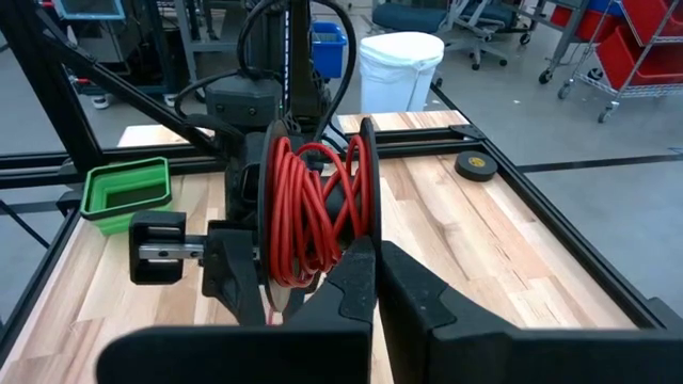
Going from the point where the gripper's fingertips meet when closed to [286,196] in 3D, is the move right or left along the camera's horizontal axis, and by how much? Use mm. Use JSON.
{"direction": "left", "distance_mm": 30}

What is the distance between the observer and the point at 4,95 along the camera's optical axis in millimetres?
2348

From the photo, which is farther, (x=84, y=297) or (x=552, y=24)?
(x=552, y=24)

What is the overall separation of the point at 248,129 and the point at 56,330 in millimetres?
334

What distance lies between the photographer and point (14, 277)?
1.223 meters

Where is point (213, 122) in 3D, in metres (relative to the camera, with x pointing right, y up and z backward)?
(-0.103, 0.057, -0.275)

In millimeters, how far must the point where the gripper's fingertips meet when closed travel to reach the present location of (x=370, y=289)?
38

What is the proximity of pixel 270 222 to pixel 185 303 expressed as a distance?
36.5 cm

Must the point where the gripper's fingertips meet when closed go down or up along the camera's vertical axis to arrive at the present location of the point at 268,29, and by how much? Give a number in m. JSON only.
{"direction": "up", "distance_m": 0.172}

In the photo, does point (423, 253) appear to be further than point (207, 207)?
No

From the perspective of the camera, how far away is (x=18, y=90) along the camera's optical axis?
2422 mm

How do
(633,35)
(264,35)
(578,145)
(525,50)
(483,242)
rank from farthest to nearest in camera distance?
(525,50) > (633,35) > (578,145) > (483,242) > (264,35)

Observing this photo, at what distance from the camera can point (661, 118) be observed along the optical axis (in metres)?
2.660

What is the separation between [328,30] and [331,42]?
0.271 metres

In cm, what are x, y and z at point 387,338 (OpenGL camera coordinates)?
(1.1, -3.6, -8.6)

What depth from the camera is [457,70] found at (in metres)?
3.221

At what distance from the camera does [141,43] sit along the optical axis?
2.405 meters

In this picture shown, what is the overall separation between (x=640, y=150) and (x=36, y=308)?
119.74 inches

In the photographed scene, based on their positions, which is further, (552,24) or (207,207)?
(552,24)

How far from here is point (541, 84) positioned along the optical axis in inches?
120.96

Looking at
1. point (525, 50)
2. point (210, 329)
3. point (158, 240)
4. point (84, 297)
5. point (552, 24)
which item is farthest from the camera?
point (525, 50)

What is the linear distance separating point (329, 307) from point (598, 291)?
54.8cm

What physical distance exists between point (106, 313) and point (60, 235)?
170mm

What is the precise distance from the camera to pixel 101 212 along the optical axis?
461 millimetres

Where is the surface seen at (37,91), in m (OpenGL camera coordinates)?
(-0.416, 0.140, -0.465)

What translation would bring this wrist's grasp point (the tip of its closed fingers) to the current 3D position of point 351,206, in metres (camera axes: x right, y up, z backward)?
(-0.008, 0.014, -0.010)

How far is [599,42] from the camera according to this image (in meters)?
2.717
